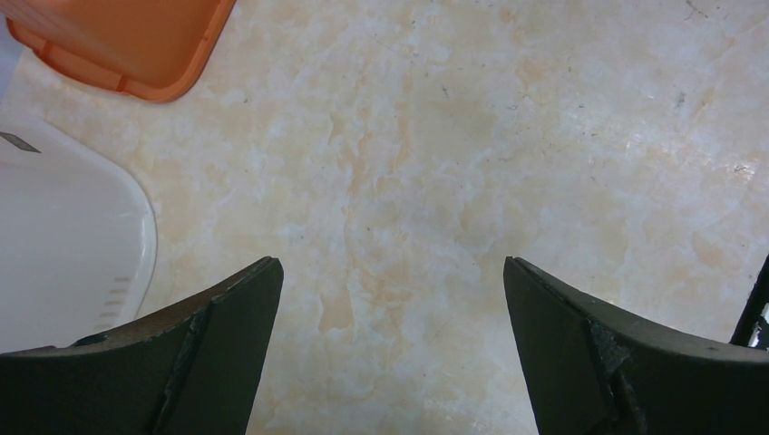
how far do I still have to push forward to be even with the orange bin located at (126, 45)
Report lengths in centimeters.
23.6 cm

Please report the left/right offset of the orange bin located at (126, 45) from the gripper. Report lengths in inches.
8.7 in left

